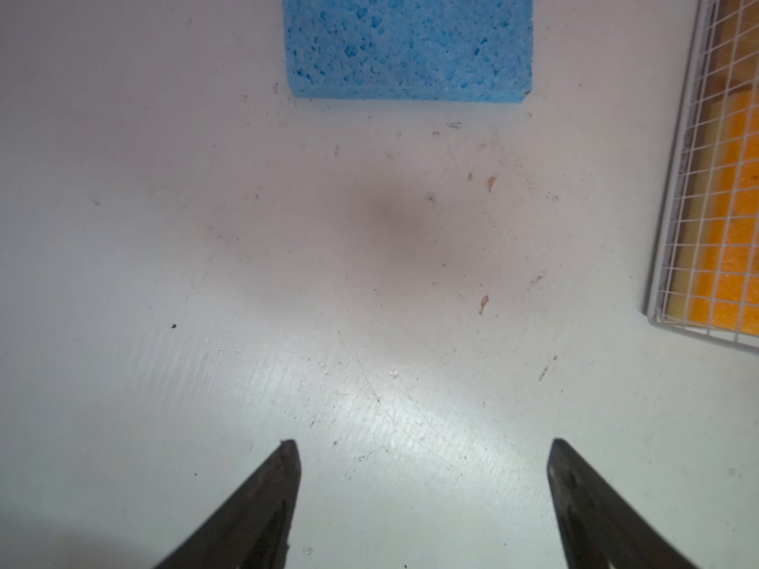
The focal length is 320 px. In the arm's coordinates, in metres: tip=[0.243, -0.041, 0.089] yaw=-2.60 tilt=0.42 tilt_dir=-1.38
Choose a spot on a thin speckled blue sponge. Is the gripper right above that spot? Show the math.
Thin speckled blue sponge: pixel (443, 50)
Going straight down, the gripper lands at: (396, 364)
Offset right in the image ≈ 0.022 m
Offset up in the image ≈ 0.151 m
Image right, in the arm's axes = (cos(yaw), sin(yaw)) = (cos(-2.60), sin(-2.60)) = (-0.857, -0.516)
Image up, in the arm's axes = (-sin(yaw), cos(yaw)) = (0.516, -0.857)
Move = offset right × image right + offset up × image up = 0.022 × (-0.857, -0.516) + 0.151 × (0.516, -0.857) = (0.059, -0.141) m
Goal = tip + move = (0.243, -0.041) + (0.059, -0.141) = (0.302, -0.182) m
Distance to move = √(0.059² + (-0.141)²) = 0.153 m
Lined up (within 0.02 m)? 0.153 ≥ 0.02, so no
